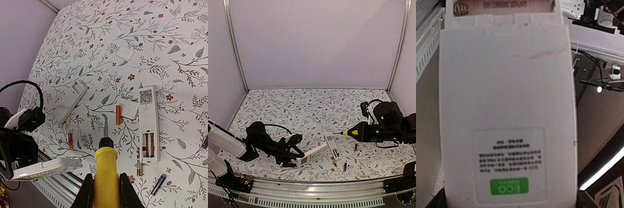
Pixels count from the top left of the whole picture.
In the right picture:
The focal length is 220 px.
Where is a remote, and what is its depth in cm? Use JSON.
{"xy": [507, 130], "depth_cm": 7.9}
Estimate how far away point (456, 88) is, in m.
0.080
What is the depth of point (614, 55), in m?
0.797
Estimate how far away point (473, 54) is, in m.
0.081
